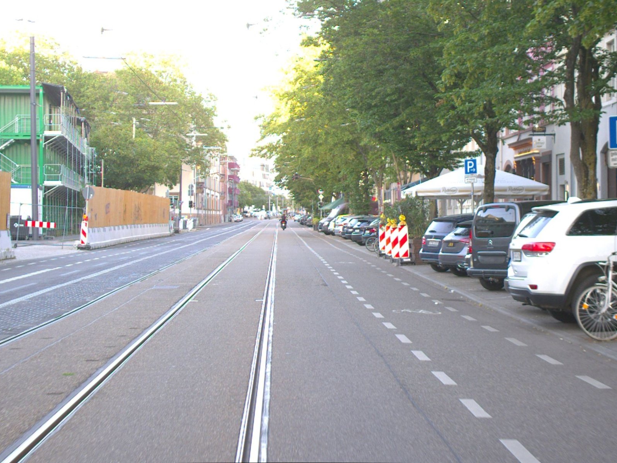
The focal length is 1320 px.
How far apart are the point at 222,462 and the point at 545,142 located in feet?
139

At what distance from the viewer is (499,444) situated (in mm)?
8990

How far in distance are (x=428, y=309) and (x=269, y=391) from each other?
10807 millimetres

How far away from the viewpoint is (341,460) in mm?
8259

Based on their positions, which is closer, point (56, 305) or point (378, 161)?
point (56, 305)

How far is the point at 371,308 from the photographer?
21.6 m

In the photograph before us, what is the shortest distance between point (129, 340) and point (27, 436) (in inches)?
267

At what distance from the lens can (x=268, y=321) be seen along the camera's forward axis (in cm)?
1860

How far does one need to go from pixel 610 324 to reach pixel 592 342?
32cm

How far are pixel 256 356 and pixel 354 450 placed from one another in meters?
5.52

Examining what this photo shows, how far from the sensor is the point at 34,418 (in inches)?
387

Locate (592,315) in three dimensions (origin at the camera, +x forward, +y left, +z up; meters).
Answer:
(16.37, -3.50, -1.03)

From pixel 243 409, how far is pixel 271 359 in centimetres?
376

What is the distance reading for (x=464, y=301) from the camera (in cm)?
2468

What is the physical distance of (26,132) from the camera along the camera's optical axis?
2931 inches

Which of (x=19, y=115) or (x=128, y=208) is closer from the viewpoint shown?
(x=128, y=208)

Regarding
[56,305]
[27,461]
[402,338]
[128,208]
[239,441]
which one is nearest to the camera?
[27,461]

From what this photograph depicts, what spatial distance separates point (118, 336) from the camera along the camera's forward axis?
16260 millimetres

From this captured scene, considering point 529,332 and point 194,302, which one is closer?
point 529,332

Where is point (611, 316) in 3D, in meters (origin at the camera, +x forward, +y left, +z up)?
(16.37, -3.73, -1.04)

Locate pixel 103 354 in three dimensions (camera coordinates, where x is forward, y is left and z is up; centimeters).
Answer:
(1419, 221, -131)

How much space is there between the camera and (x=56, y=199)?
74.4 metres

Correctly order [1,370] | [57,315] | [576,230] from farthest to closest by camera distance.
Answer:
[57,315], [576,230], [1,370]
